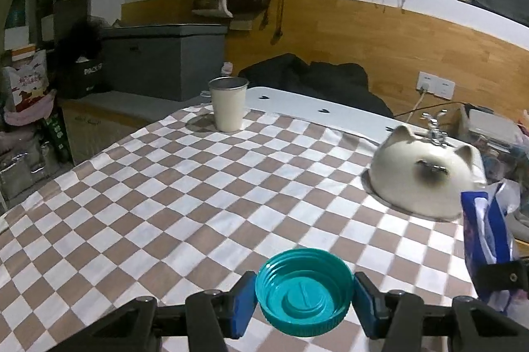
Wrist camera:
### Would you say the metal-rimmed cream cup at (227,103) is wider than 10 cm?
no

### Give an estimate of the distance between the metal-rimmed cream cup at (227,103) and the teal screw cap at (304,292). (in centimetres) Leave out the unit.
53.4

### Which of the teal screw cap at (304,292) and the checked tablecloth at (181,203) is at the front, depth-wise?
teal screw cap

